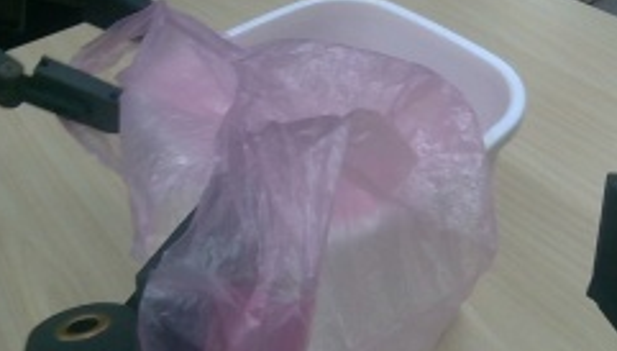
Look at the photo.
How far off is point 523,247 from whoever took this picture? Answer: 13.5 in
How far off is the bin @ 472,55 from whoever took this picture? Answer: 8.9 in
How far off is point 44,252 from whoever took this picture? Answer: 15.1 in
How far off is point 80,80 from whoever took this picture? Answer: 9.1 in
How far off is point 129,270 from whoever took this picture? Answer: 14.4 in
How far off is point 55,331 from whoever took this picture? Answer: 2.7 in
